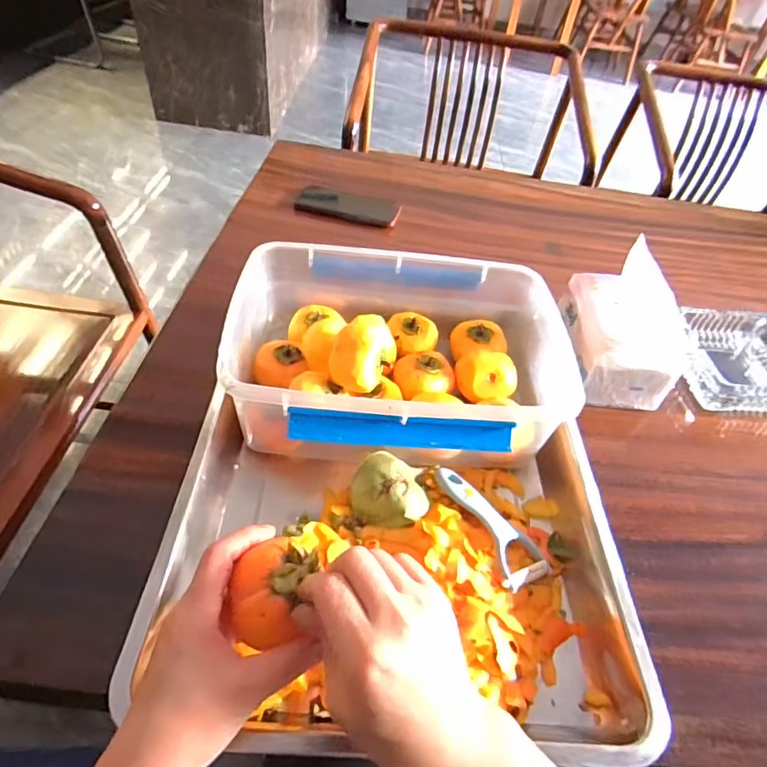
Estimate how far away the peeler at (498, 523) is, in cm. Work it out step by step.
Edge pixels: (438, 467), (518, 590)
True size across the view ≈ 12.6 cm
Size in the image = √((518 - 438)² + (590 - 467)²) = 147 px
Focal length ≈ 500 px
Depth = focal length × true size / size in the image = 500 × 12.6 / 147 = 42.9 cm
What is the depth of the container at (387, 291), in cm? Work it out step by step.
Edge pixels: (216, 360), (584, 386)
True size across the view ≈ 37.5 cm
Size in the image = √((584 - 216)² + (386 - 360)²) = 369 px
Depth = focal length × true size / size in the image = 500 × 37.5 / 369 = 50.8 cm
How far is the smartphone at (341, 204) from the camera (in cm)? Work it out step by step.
Edge pixels: (296, 197), (398, 217)
True size across the view ≈ 16.9 cm
Size in the image = √((398 - 296)² + (217 - 197)²) = 104 px
Depth = focal length × true size / size in the image = 500 × 16.9 / 104 = 81.2 cm
